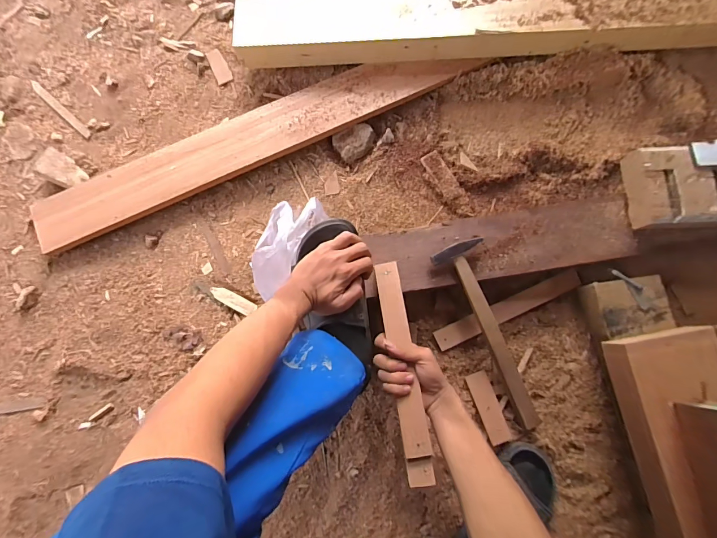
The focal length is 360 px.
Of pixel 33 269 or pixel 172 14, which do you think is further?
pixel 172 14

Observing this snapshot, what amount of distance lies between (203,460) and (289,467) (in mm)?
148

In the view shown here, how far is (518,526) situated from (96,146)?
984 millimetres

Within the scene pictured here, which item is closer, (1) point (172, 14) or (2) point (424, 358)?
(2) point (424, 358)

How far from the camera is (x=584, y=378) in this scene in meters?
0.64

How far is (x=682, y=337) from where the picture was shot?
51.6 cm

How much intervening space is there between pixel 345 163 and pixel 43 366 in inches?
26.99

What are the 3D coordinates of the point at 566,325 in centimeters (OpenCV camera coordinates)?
(38.2, 10.3, 65.4)

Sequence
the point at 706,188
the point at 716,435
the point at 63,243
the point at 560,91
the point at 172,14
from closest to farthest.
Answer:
the point at 716,435 < the point at 706,188 < the point at 63,243 < the point at 560,91 < the point at 172,14

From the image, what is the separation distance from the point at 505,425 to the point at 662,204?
445 millimetres

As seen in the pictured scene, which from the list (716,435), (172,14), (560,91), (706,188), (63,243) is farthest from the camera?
(172,14)

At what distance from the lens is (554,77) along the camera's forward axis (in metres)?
0.75

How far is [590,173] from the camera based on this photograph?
703mm

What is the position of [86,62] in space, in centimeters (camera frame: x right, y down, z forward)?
(-60.9, -46.3, 79.7)

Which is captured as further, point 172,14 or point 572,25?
point 172,14

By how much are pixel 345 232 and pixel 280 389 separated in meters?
0.24

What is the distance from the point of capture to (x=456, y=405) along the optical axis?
1.691 feet

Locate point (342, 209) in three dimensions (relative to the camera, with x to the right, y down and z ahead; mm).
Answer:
(-32, -118, 710)

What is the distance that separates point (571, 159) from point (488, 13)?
1.093ft

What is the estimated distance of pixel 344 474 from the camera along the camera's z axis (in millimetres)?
616

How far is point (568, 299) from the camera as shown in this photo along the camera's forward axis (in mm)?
680

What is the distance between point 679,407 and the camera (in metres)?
0.50

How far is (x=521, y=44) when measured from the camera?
0.71 meters
